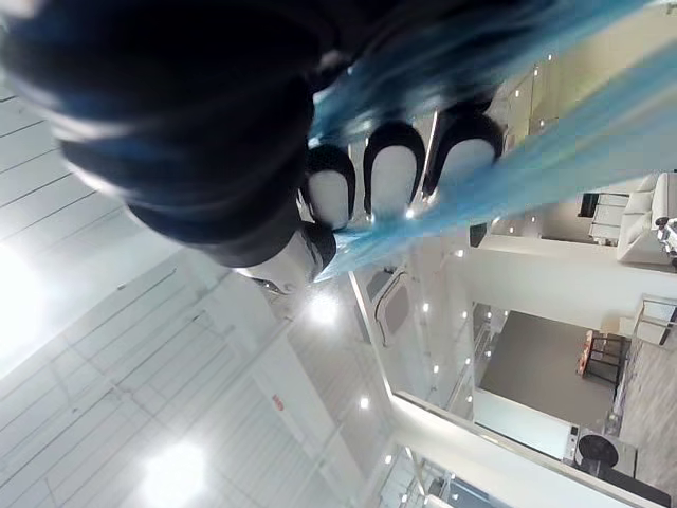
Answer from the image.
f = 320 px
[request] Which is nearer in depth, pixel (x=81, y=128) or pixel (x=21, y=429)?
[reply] Pixel (x=81, y=128).
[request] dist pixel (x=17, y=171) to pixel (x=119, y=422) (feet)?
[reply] 4.7 ft.
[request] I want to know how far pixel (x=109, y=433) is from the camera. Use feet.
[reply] 6.1 ft.
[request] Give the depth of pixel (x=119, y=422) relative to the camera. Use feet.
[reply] 6.2 ft.
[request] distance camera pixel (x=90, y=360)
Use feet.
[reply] 5.7 ft.
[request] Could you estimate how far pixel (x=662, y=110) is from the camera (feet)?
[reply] 0.2 ft.
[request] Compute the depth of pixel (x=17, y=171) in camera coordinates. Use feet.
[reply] 4.6 ft.
